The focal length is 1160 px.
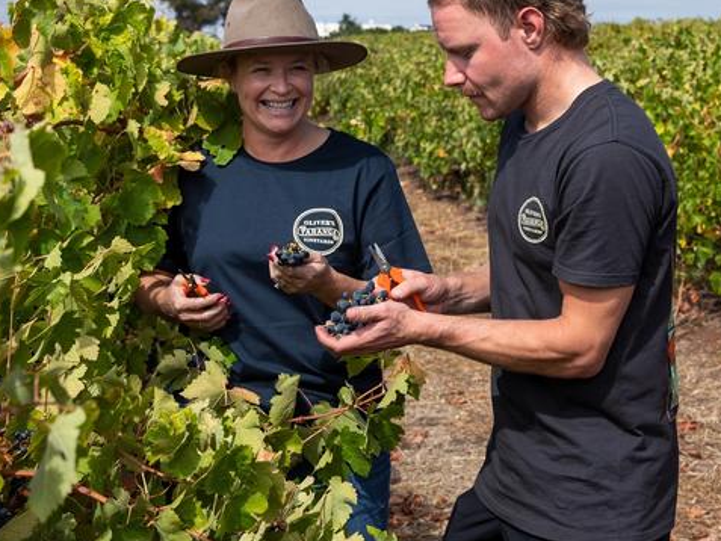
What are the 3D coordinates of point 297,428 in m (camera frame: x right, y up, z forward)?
(-0.18, -0.44, 3.26)

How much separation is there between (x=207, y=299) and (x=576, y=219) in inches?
47.2

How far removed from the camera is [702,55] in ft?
32.0

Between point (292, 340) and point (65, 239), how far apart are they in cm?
77

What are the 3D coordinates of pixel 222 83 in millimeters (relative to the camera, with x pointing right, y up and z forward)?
(-427, 580, 3590)

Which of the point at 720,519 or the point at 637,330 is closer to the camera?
the point at 637,330

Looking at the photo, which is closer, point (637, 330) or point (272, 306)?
point (637, 330)

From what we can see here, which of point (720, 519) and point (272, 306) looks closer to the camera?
point (272, 306)

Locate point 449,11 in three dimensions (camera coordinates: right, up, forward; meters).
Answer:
(0.21, 0.62, 2.74)

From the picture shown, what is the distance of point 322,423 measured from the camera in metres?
3.29

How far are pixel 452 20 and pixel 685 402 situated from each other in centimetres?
498

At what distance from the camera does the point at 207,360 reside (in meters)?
3.43

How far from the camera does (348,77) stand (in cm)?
2230

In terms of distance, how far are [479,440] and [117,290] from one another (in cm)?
410

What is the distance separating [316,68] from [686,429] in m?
4.11

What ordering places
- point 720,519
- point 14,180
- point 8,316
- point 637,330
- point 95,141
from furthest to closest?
point 720,519
point 95,141
point 637,330
point 8,316
point 14,180

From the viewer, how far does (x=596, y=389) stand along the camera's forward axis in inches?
107

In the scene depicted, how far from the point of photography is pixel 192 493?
2.26 m

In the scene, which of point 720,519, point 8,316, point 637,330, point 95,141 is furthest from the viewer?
point 720,519

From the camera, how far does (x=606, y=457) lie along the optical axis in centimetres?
271

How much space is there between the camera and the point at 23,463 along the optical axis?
81.1 inches

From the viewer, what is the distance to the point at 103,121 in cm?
317

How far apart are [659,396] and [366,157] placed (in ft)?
3.68
